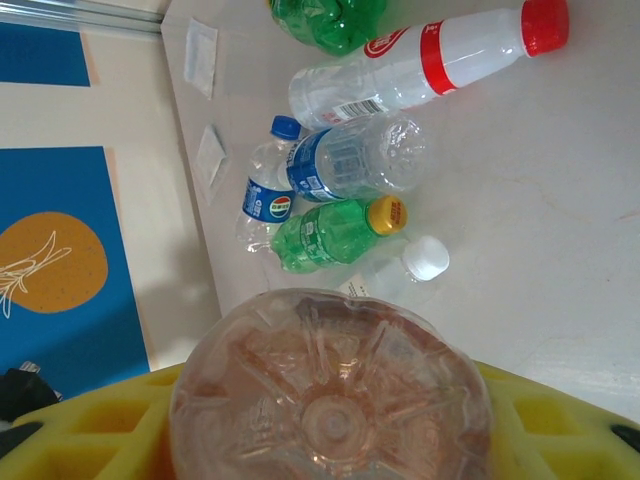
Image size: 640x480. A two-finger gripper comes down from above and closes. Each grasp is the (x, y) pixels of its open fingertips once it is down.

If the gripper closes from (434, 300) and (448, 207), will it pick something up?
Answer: Yes

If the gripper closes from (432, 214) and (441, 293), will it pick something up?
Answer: Yes

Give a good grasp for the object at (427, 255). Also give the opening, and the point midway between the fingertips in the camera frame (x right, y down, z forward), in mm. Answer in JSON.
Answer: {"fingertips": [[426, 222], [448, 288]], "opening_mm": 53, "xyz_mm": [93, 12, 306]}

